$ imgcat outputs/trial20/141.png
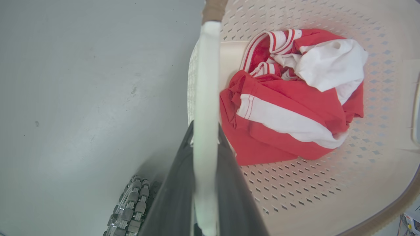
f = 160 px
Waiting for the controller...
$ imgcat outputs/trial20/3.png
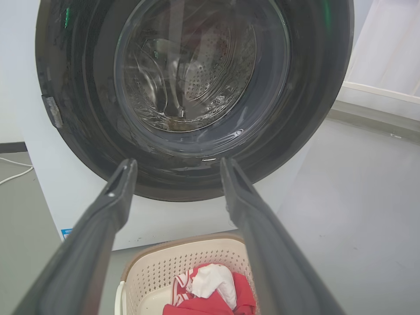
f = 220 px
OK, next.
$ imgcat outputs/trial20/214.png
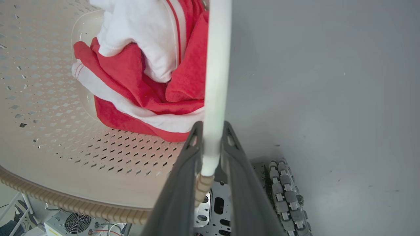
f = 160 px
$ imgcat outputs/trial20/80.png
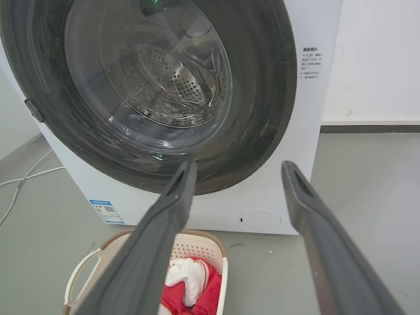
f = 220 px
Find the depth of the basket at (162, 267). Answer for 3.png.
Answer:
Around 0.501 metres
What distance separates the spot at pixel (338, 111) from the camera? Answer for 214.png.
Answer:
Around 0.368 metres
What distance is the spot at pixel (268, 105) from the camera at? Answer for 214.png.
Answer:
Around 0.410 metres
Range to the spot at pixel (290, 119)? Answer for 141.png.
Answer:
Around 0.240 metres
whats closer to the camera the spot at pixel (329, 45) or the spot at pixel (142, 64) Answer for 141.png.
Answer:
The spot at pixel (329, 45)
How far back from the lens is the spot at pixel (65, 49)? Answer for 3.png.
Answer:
Around 0.253 metres
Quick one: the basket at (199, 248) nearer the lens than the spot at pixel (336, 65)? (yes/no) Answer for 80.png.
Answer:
Yes
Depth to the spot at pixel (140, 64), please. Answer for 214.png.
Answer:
Around 0.193 metres
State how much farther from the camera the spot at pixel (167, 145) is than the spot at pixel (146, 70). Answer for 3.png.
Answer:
Around 0.066 metres
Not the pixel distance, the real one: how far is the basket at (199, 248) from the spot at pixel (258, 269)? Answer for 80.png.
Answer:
Around 0.173 metres
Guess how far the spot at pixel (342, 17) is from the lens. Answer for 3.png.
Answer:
Around 0.340 metres
